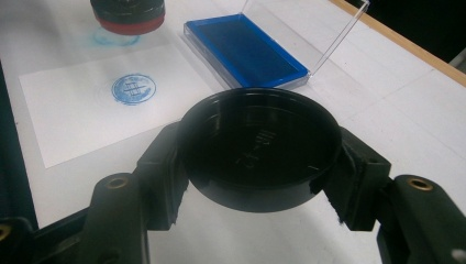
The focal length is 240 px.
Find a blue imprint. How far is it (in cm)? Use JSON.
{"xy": [133, 88], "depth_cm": 22.3}
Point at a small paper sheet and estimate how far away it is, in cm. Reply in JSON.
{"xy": [85, 118], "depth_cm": 19.4}
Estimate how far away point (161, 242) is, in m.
0.148
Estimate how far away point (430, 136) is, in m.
0.256
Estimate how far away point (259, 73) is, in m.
0.249
